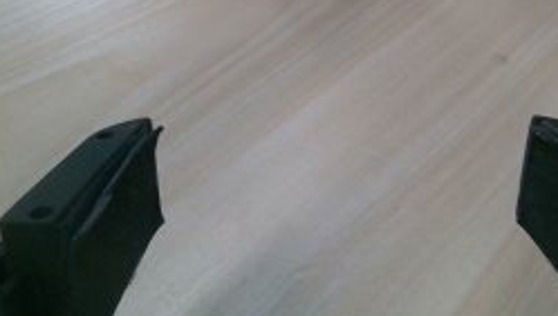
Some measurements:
depth order the spot at (5, 28) vs the spot at (323, 247) - farther = the spot at (5, 28)
straight-line distance the spot at (328, 115) to the spot at (50, 144) = 9.7 centimetres
closest between the spot at (263, 209) and the spot at (527, 88) = the spot at (263, 209)
line length the spot at (527, 88) to the spot at (263, 209) = 12.2 centimetres
the spot at (491, 162) range from camera = 17.5 centimetres
